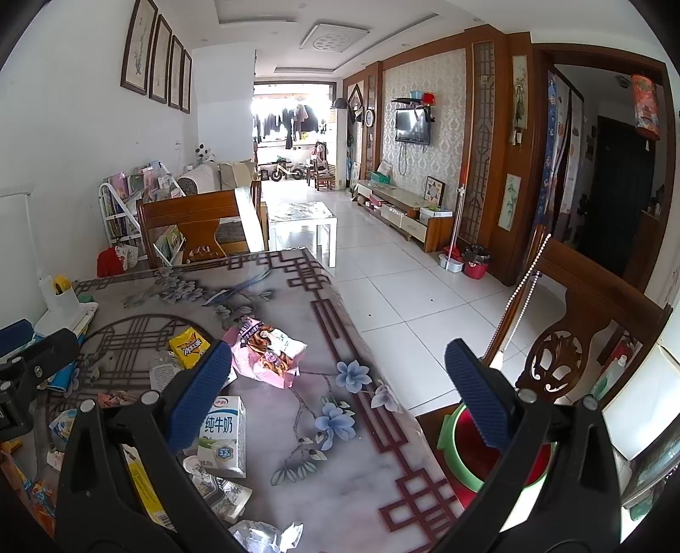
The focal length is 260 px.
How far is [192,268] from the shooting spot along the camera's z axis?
26.65 inches

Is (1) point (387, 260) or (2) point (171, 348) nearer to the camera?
(2) point (171, 348)

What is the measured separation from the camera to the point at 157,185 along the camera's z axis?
1346 mm

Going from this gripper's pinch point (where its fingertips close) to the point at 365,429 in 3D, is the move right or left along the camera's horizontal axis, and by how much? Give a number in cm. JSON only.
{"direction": "right", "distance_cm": 3.5}

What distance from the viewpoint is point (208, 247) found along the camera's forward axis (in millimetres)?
757

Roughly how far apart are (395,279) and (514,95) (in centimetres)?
194.0

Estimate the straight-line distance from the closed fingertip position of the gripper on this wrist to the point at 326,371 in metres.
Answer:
0.297

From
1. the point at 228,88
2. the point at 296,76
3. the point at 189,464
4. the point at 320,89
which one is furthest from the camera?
the point at 320,89

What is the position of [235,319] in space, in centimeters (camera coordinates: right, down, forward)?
(-21.0, 10.6, 49.8)

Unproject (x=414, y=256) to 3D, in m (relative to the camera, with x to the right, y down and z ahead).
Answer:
(0.739, -0.101, 2.490)

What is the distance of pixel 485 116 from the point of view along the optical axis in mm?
1779

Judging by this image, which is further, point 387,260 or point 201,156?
point 201,156

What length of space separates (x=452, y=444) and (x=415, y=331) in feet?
4.165

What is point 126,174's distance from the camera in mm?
1039

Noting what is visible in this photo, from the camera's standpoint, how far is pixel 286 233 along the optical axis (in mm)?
2845

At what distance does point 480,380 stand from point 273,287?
0.570 meters

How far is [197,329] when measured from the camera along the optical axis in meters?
0.462

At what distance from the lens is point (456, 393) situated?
1.121 metres

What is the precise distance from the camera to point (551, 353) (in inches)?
17.35

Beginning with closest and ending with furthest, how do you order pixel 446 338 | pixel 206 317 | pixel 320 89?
pixel 206 317 < pixel 446 338 < pixel 320 89

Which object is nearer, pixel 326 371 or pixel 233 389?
pixel 233 389

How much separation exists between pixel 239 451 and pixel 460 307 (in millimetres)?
1834

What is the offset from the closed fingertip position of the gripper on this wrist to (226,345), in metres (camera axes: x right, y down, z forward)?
(-0.050, -0.003, -0.027)

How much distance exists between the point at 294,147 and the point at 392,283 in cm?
438.1

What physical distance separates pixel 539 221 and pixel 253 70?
375.7 cm

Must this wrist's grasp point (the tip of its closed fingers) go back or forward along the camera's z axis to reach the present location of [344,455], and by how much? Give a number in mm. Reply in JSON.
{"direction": "forward", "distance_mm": 138}

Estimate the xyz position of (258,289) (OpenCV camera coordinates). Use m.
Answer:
(-0.188, 0.054, 0.595)
